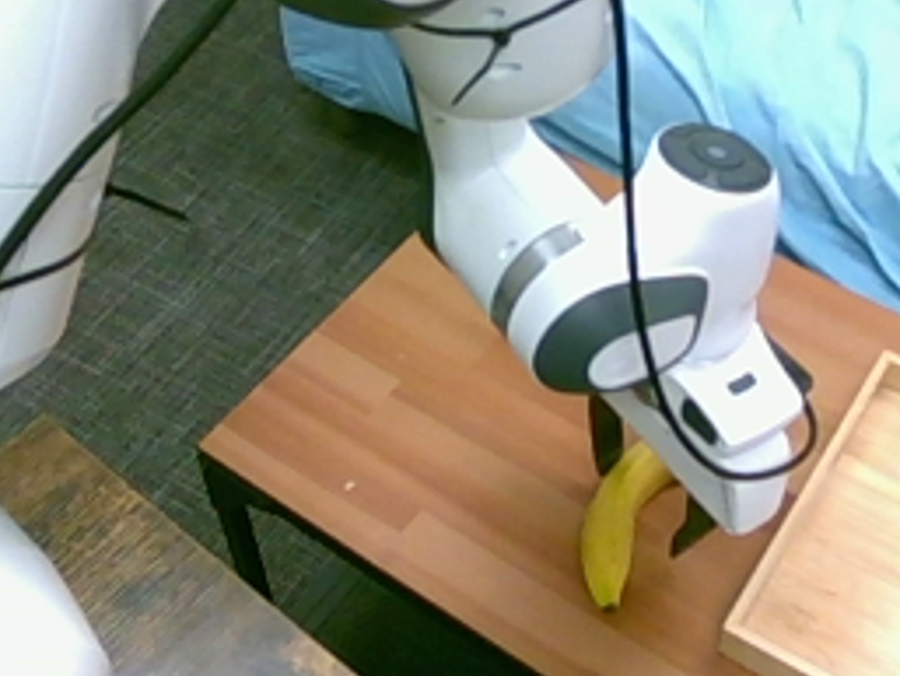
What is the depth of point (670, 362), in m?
0.813
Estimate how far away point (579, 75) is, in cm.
60.8
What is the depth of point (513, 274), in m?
0.806
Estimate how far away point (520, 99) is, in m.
0.614
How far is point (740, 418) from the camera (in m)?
0.867
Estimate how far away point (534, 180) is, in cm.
83.4
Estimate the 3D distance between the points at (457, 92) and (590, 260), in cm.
18.7
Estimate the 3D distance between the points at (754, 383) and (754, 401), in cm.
1.2
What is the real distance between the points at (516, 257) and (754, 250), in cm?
14.0
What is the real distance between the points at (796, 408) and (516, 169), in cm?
23.5
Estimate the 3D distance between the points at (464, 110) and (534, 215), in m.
0.180
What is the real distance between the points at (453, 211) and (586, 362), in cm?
12.5
